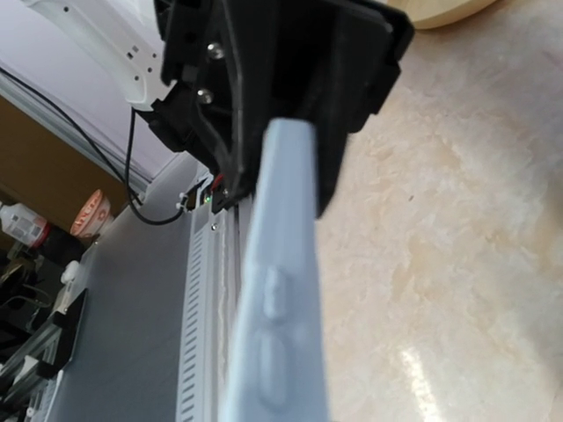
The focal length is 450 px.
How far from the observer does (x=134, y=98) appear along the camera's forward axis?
0.502 m

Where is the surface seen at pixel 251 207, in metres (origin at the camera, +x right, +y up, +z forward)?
(-0.030, 0.004, 0.512)

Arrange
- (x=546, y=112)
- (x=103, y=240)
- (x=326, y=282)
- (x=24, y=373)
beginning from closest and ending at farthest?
(x=546, y=112), (x=326, y=282), (x=24, y=373), (x=103, y=240)

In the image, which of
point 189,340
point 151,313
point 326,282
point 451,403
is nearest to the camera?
point 451,403

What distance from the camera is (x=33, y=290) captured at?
10.706 ft

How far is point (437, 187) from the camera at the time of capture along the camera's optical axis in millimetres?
319

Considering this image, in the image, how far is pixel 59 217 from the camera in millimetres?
1641

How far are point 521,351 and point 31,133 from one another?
1605 mm

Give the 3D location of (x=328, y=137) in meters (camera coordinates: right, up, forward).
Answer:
(0.016, 0.023, 0.136)

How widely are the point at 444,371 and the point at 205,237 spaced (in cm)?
37.0

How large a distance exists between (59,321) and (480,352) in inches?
30.21

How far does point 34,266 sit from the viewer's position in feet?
11.561

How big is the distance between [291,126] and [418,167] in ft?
0.808

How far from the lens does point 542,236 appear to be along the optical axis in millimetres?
235

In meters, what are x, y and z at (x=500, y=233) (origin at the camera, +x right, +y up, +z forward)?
(0.137, -0.014, 0.258)

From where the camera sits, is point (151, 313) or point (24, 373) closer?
point (151, 313)

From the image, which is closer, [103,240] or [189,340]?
[189,340]

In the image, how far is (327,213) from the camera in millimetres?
402

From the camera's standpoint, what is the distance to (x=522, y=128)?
0.288 m

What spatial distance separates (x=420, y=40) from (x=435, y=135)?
0.159 meters

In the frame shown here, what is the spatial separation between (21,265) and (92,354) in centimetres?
334.8

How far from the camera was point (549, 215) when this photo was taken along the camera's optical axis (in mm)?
238

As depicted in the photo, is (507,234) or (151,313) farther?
(151,313)
